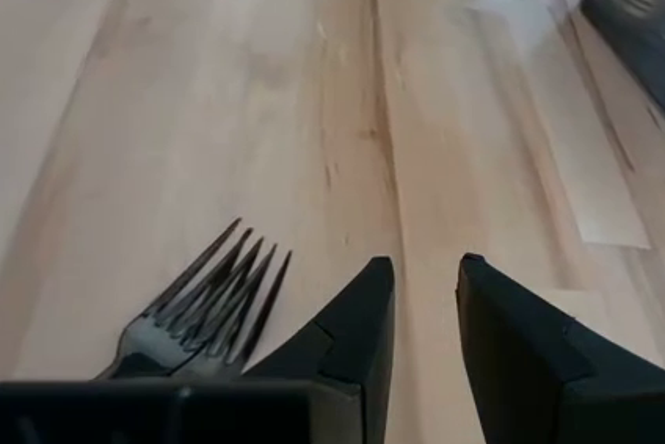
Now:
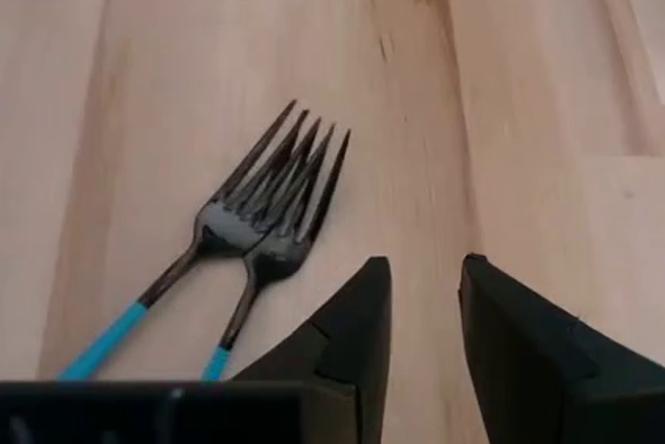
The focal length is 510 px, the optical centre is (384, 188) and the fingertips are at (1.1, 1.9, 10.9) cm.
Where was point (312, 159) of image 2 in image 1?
[253, 276]
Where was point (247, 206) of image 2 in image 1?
[179, 321]
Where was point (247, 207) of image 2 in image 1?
[179, 322]
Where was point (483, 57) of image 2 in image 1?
[422, 190]
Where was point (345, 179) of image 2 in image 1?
[284, 296]
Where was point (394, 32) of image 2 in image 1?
[340, 162]
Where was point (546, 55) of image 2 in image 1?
[479, 193]
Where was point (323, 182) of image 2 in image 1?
[262, 298]
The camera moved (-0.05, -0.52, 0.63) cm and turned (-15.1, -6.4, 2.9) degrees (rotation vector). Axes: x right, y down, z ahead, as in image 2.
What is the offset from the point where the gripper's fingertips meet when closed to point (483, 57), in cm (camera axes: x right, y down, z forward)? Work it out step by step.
Match in image 1: (422, 190)
Lens distortion: small
Corrected for the turn = (422, 190) rotated by (15.1, 6.4, -2.9) degrees = (479, 48)
Shift in y = 48 - 57 = -9 px, too small to triangulate
Depth by eye ≈ 21.5 cm
Right of the camera = (x - centre x) * depth / focal length = (483 - 384) * 21.5 / 510 = 4.2 cm
Down from the camera = (y - centre y) * depth / focal length = (57 - 188) * 21.5 / 510 = -5.5 cm
Offset = (right, down, depth) - fingertips = (4.2, -5.5, 21.5) - (1.1, 1.9, 10.9) = (3.1, -7.4, 10.6) cm
Between the fingers? no
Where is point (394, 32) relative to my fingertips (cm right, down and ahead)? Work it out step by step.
Match in image 1: (340, 162)
Lens distortion: small
Corrected for the turn = (340, 162) rotated by (15.1, 6.4, -2.9) degrees = (392, 23)
Shift in y = 23 - 32 = -9 px, too small to triangulate
Depth by eye ≈ 21.1 cm
Right of the camera = (x - centre x) * depth / focal length = (394 - 384) * 21.1 / 510 = 0.4 cm
Down from the camera = (y - centre y) * depth / focal length = (32 - 188) * 21.1 / 510 = -6.5 cm
Offset = (right, down, depth) - fingertips = (0.4, -6.5, 21.1) - (1.1, 1.9, 10.9) = (-0.7, -8.4, 10.2) cm
Between the fingers? no
